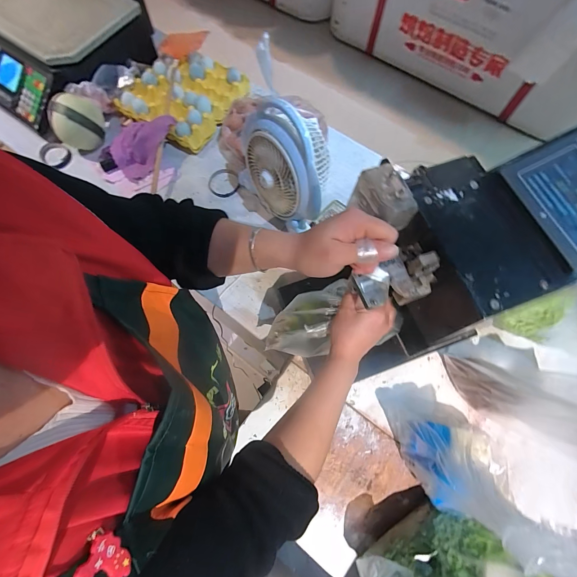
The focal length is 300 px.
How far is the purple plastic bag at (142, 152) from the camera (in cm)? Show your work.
Edge pixels: (165, 115), (134, 182)
Physical size ≈ 20.3 cm
Apparent size = sqrt((165 - 134)^2 + (182 - 115)^2) = 74 px
Distance from the camera = focal length * physical size / apparent size = 300 * 20.3 / 74 = 82.3 cm
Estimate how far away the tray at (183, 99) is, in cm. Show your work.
Edge pixels: (238, 70), (175, 145)
Physical size ≈ 28.5 cm
Apparent size = sqrt((238 - 175)^2 + (145 - 70)^2) = 98 px
Distance from the camera = focal length * physical size / apparent size = 300 * 28.5 / 98 = 87.2 cm
